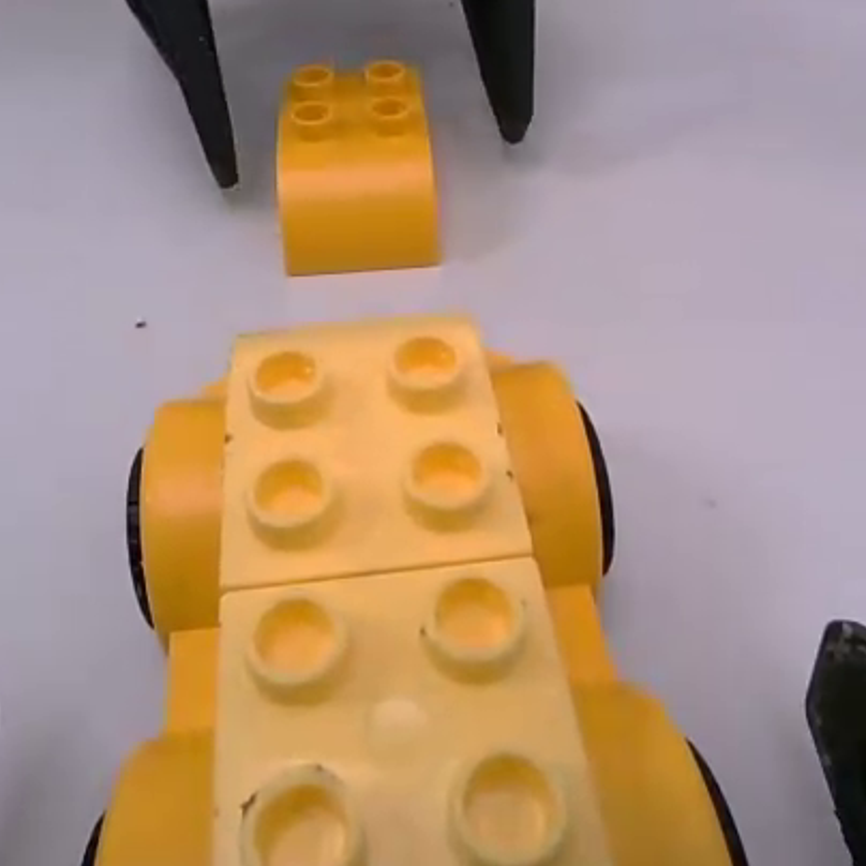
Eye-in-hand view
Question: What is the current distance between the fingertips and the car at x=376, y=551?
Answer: 0.02 metres

